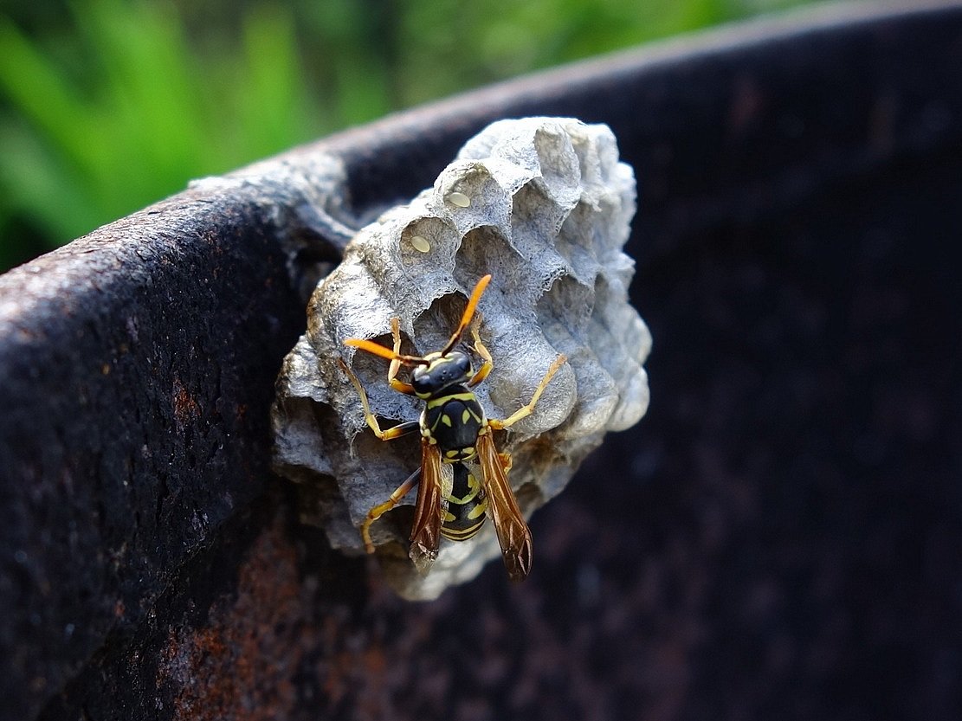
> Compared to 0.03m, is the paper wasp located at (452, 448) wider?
nope
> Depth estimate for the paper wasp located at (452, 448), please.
approximately 0.117m
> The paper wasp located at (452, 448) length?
approximately 0.022m
